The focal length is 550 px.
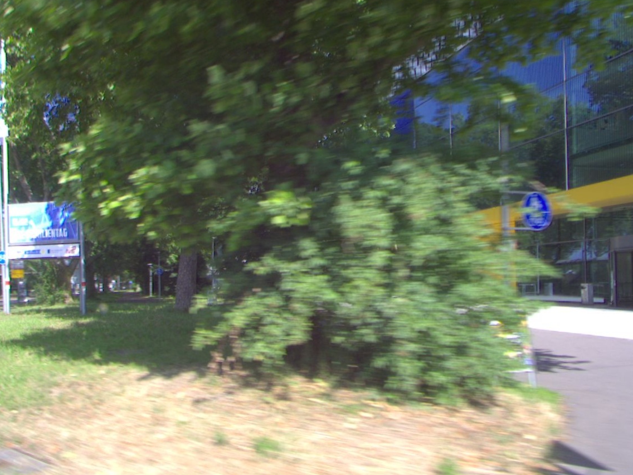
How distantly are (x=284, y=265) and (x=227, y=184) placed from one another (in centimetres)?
113

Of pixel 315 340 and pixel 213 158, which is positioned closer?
pixel 213 158

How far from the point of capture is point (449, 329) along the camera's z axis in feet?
16.8

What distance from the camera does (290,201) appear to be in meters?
5.20

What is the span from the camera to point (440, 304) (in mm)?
5852

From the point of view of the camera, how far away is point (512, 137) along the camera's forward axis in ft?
24.2

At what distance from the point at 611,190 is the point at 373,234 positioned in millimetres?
21563

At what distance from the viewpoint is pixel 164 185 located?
563 cm

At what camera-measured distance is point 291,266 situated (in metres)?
5.64

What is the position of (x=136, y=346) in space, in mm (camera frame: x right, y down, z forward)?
(-3517, 2037, 10312)

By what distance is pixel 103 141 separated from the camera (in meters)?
5.76

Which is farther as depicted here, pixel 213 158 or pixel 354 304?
pixel 213 158

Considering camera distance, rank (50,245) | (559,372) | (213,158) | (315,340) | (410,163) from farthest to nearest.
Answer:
1. (50,245)
2. (559,372)
3. (315,340)
4. (410,163)
5. (213,158)

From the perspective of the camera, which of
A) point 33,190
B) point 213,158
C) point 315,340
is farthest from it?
point 33,190

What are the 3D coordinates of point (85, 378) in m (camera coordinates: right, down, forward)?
(-3.07, 1.79, 6.94)

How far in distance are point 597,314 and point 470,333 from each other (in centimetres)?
1880

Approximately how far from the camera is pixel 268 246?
19.7ft

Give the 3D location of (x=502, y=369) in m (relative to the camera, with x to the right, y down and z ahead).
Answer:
(1.93, 1.33, 5.81)

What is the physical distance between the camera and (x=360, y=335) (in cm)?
592

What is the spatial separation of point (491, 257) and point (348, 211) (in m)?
2.27

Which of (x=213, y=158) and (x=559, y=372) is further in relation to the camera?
(x=559, y=372)

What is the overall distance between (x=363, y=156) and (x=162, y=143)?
242 cm

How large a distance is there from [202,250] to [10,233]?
17487 mm
